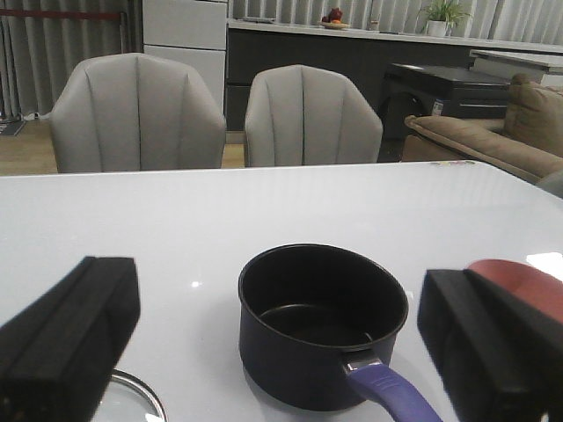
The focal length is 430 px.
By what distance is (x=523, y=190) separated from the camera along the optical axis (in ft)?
3.29

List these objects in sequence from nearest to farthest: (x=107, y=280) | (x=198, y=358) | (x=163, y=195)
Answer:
(x=107, y=280) → (x=198, y=358) → (x=163, y=195)

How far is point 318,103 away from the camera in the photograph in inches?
56.40

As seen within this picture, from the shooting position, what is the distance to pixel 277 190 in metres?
0.87

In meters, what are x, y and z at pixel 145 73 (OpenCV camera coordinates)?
(-0.409, -0.353, 1.299)

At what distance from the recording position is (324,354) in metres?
0.36

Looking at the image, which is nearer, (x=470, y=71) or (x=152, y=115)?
(x=152, y=115)

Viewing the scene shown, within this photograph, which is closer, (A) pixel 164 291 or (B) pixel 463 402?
(B) pixel 463 402

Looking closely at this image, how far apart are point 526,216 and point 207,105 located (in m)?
0.88

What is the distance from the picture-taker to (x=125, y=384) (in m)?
0.41

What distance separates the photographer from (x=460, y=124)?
5.769ft

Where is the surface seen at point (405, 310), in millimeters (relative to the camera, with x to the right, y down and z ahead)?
(117, 113, 409)

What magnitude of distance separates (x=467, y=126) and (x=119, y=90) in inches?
51.23

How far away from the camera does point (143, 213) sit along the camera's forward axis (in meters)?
0.74

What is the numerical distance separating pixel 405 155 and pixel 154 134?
113.8 centimetres

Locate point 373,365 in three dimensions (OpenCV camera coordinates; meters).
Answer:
(0.075, 0.143, 0.357)

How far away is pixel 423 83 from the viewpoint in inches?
83.52

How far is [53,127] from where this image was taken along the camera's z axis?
113.3cm

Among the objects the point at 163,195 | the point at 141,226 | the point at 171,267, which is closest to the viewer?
the point at 171,267

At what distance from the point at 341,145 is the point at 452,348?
138.5cm

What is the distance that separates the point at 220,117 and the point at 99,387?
1235 millimetres

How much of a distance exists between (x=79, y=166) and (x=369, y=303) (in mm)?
989

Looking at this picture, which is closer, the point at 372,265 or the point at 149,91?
the point at 372,265
